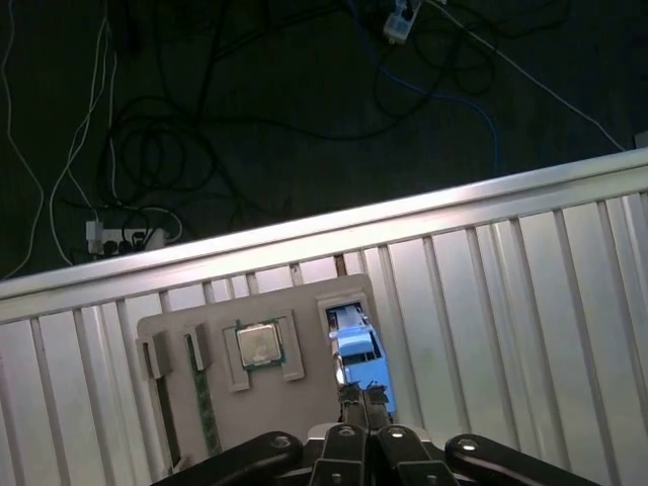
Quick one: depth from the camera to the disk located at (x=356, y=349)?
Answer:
193 mm
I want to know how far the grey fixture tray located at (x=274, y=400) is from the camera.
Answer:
342 mm
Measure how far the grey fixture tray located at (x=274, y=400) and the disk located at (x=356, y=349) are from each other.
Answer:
180 mm
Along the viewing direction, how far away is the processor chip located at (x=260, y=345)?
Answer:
331 mm
